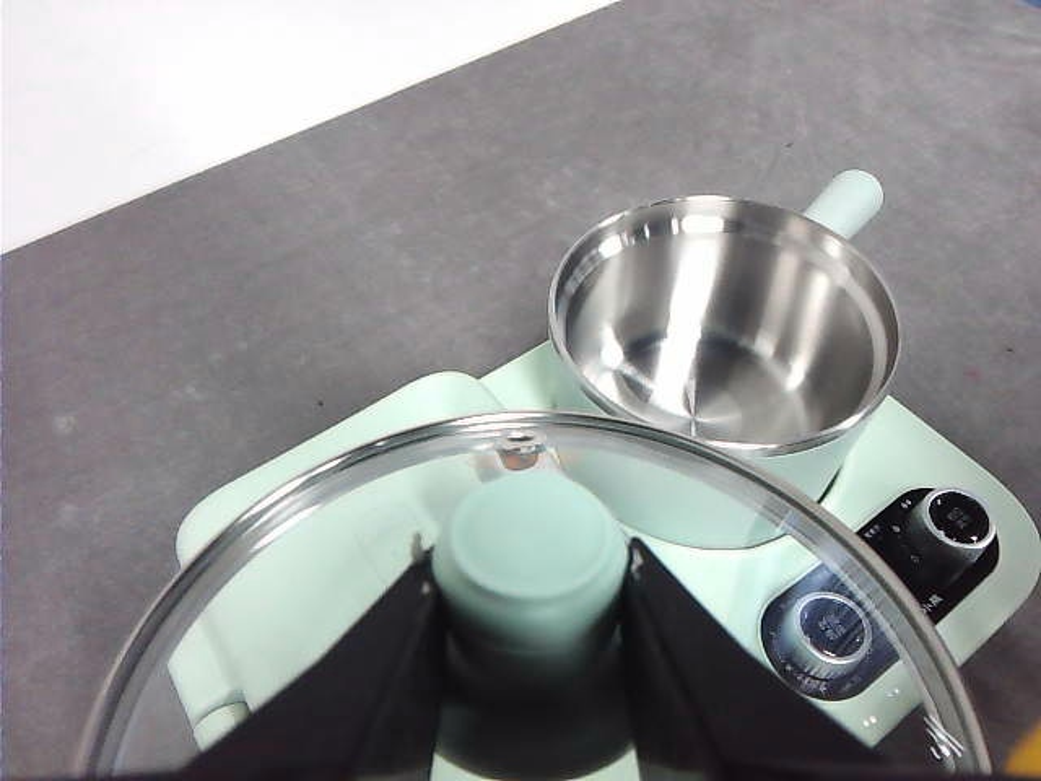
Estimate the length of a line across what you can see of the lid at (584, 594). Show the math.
Real size: about 14.7 cm
Opposite edges: (158, 598), (908, 592)
Apparent size = sqrt((908 - 158)^2 + (598 - 592)^2) = 750 px
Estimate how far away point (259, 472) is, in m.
0.353
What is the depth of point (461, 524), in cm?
10.8
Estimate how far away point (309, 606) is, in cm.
28.8
